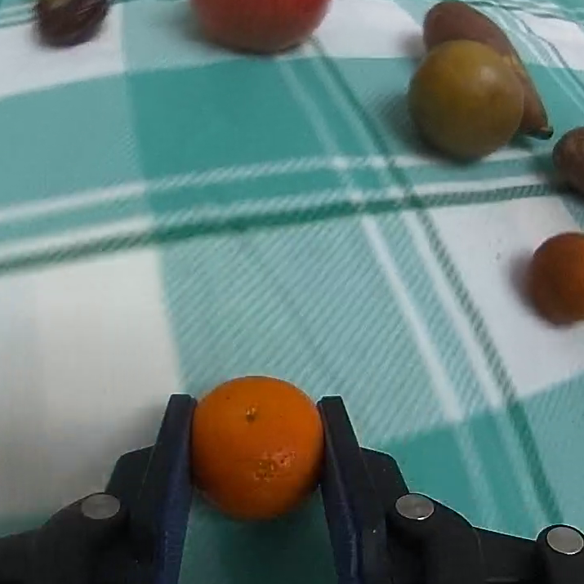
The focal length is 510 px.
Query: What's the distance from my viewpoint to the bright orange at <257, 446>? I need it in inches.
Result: From the lens, the bright orange at <257, 446> is about 3.6 inches away.
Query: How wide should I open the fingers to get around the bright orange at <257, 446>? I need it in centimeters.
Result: The physical width of the bright orange at <257, 446> comes out to 2.6 centimeters.
